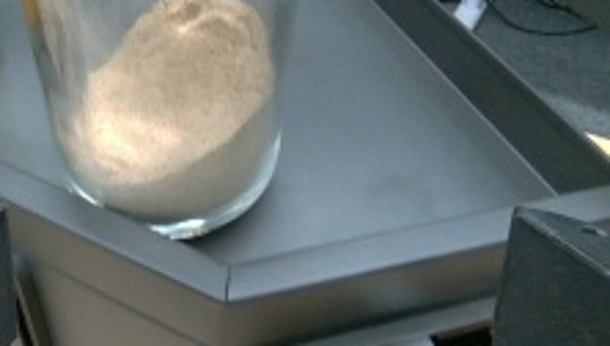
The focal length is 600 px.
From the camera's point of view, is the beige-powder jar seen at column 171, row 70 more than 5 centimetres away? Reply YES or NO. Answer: YES
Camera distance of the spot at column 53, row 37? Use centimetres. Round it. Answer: The camera is 11 centimetres from the spot at column 53, row 37.
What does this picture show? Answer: A clear glass container holding beige powder stands near the corner of a grey surface with a raised edge.
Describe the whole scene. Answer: A clear glass container with a sloping heap of beige, powdery material stands on a smooth grey surface, close to its raised rim. Dark gripper parts show at the lower left and lower right edges of the view. In the top right, beyond the surface, there is a grey floor with a dark cable and a white object.
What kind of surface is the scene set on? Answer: It is a smooth grey tray or tabletop with a raised rim.
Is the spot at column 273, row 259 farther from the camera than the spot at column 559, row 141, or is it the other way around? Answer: The spot at column 559, row 141 is farther.
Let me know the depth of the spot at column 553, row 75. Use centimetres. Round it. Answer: 166 centimetres from the camera.
